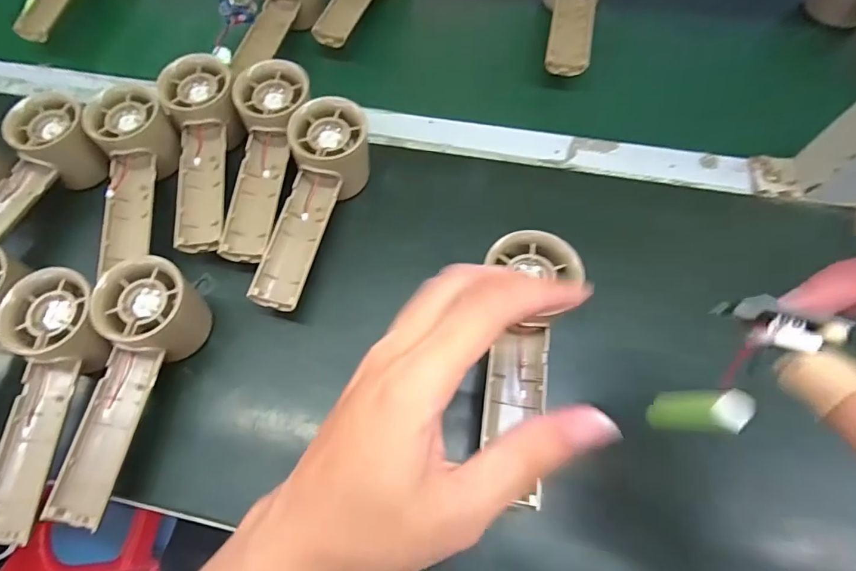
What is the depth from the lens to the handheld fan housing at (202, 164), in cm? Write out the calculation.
Edge pixels: (192, 53), (214, 250)
Physical size across the line of sight ≈ 14.8 cm
Size in pixels = sqrt((214 - 192)^2 + (250 - 53)^2) = 198 px
Focal length ≈ 460 px
Distance = focal length * physical size / size in pixels = 460 * 14.8 / 198 = 34.4 cm
